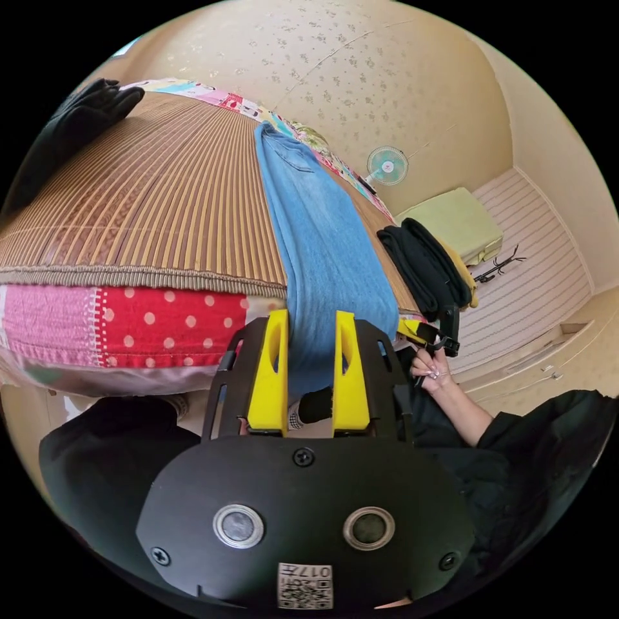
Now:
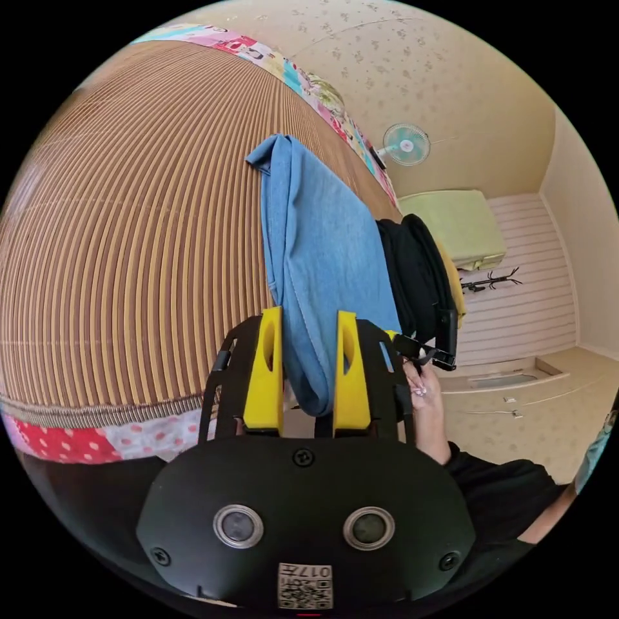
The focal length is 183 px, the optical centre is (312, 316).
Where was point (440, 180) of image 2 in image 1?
[425, 189]
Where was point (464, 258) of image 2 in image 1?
[468, 253]
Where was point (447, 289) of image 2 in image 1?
[454, 268]
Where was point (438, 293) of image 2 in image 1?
[447, 273]
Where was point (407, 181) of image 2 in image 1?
[397, 199]
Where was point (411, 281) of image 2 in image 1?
[422, 268]
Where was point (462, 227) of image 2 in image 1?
[457, 226]
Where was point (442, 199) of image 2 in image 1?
[432, 206]
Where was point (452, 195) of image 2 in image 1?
[440, 200]
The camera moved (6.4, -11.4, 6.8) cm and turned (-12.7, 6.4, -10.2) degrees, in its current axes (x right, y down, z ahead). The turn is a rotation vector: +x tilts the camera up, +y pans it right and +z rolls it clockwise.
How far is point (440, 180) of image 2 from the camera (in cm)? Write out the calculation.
In image 1: (425, 189)
Lens distortion: too large to triangulate
Estimated depth ≈ 133.0 cm
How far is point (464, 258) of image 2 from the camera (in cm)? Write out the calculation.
In image 1: (468, 253)
Lens distortion: too large to triangulate
Estimated depth ≈ 149.1 cm
